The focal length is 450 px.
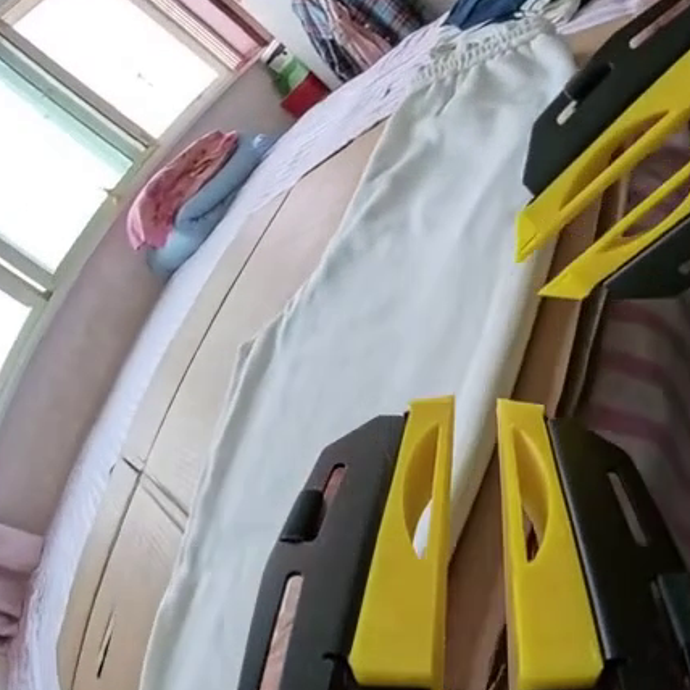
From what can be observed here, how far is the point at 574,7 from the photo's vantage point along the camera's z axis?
605 millimetres

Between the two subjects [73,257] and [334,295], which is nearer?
[334,295]

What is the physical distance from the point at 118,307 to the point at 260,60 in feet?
6.344

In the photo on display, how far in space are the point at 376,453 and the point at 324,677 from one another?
0.052m

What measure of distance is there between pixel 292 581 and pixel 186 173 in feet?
7.943

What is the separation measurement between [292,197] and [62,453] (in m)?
1.953

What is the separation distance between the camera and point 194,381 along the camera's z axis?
858 mm

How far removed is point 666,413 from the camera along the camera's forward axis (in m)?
0.247

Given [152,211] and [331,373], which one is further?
[152,211]

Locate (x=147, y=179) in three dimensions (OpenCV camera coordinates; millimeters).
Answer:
(-1222, -998, 2612)

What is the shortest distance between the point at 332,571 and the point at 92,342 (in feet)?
8.718

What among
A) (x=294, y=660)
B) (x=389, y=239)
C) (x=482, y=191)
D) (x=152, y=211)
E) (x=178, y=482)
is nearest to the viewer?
(x=294, y=660)

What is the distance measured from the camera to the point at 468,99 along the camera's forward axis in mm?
502

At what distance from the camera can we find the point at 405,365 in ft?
1.108

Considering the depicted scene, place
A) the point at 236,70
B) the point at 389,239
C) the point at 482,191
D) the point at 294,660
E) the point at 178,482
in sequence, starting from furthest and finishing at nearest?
the point at 236,70
the point at 178,482
the point at 389,239
the point at 482,191
the point at 294,660

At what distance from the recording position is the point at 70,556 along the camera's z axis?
1284mm

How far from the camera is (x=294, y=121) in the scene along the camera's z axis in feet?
10.179

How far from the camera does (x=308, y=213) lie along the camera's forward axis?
2.888 ft

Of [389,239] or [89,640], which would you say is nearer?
[389,239]

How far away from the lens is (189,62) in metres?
3.023

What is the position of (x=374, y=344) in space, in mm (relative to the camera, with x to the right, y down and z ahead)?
(25, -1, 388)

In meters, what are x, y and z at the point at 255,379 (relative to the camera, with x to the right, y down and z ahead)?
(-0.106, 0.039, 0.537)

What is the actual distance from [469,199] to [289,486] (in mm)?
301
